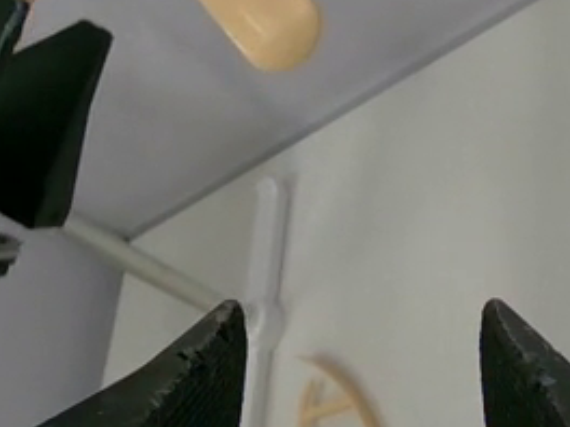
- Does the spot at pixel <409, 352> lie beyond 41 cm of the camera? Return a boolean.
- true
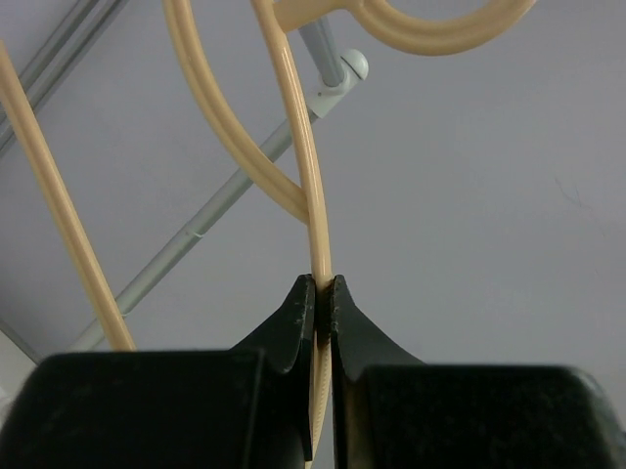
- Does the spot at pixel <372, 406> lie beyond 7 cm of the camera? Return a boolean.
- false
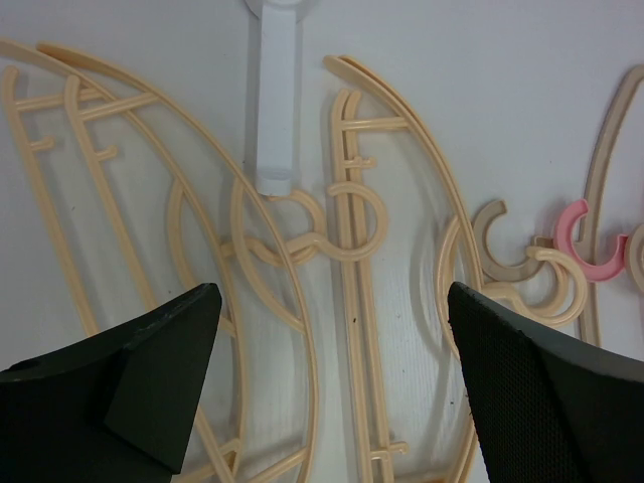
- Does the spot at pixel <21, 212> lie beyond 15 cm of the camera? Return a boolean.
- true
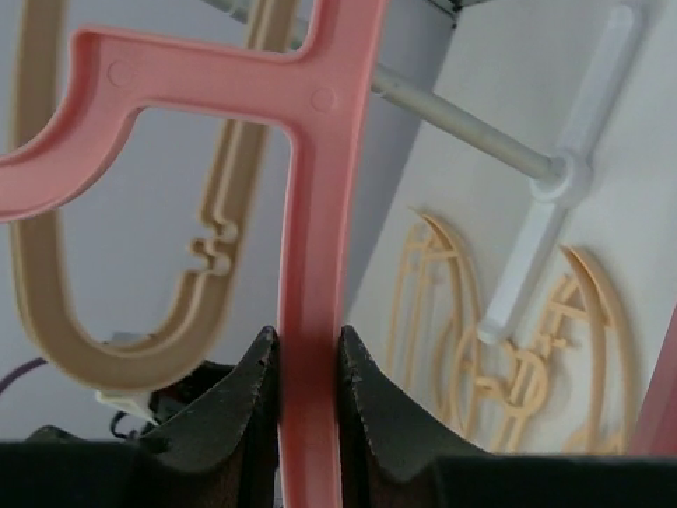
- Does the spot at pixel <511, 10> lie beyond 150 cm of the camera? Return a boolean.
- false
